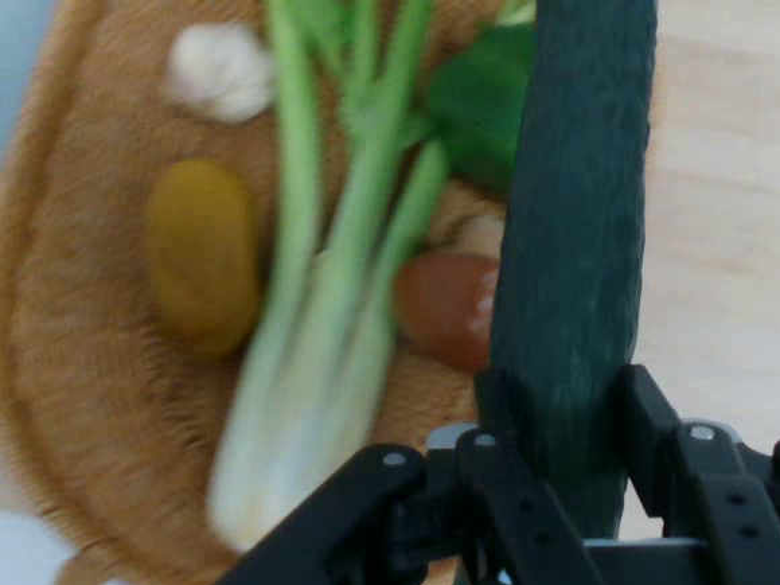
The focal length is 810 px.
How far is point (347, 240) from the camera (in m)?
0.377
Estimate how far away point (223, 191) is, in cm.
35.7
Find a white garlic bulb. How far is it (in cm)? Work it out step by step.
Location: (215, 71)
Opposite edges: (167, 72), (273, 72)
Apparent size = 273 - 167 = 106 px
Actual size: about 4.7 cm
Depth = focal length * actual size / apparent size = 810 * 4.7 / 106 = 35.9 cm
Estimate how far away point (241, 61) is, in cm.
36.9
